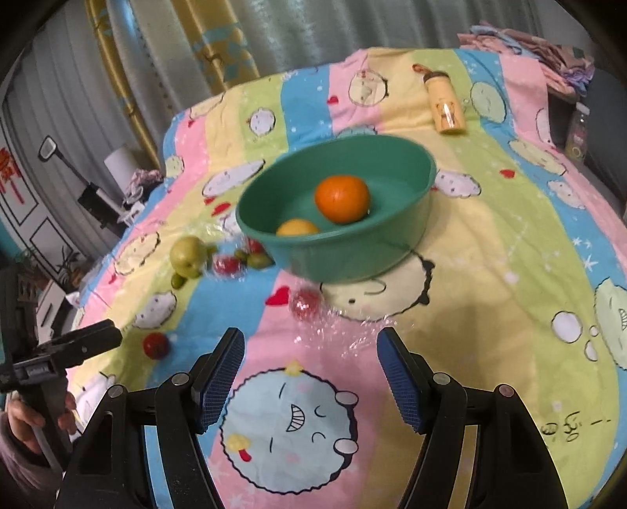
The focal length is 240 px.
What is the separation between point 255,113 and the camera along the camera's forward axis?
1.713 feet

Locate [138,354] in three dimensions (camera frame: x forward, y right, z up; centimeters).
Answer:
(23.5, -21.8, -11.0)

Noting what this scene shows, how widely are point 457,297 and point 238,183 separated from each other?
461mm

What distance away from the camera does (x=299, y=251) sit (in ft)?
0.591

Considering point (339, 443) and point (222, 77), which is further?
point (222, 77)

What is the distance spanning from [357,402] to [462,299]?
0.383 ft

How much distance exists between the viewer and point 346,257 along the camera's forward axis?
17.9 centimetres

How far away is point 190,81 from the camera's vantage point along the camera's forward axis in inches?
30.02

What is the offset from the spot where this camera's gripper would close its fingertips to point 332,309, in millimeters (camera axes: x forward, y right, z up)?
(79, 17, 0)

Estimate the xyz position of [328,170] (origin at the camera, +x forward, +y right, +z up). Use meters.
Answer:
(0.311, 0.023, 0.133)

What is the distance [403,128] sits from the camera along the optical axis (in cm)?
45.9

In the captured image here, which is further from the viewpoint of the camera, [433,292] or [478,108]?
[478,108]

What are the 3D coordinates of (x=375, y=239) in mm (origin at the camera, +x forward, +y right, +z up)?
(168, 46, 21)

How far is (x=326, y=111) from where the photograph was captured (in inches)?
18.80

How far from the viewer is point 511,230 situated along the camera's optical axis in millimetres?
198

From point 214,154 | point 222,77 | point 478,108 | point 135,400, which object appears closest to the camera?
point 135,400

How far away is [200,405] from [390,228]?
0.154 m

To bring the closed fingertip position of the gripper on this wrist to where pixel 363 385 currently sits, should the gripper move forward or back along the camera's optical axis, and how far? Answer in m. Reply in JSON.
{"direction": "forward", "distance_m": 0.024}

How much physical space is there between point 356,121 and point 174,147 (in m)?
0.556

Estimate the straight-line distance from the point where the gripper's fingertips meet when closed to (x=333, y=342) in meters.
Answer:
0.061

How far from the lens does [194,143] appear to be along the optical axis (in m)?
0.592

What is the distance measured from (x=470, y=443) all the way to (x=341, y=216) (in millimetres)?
245

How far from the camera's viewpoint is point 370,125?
48.0 cm

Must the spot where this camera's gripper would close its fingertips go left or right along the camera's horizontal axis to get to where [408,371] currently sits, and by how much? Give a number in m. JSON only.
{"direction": "right", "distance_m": 0.035}

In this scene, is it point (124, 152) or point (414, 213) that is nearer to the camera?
point (414, 213)

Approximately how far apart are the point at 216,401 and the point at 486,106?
67.4 centimetres

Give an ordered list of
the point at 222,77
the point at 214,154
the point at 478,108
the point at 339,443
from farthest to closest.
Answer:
the point at 222,77 > the point at 214,154 > the point at 478,108 > the point at 339,443
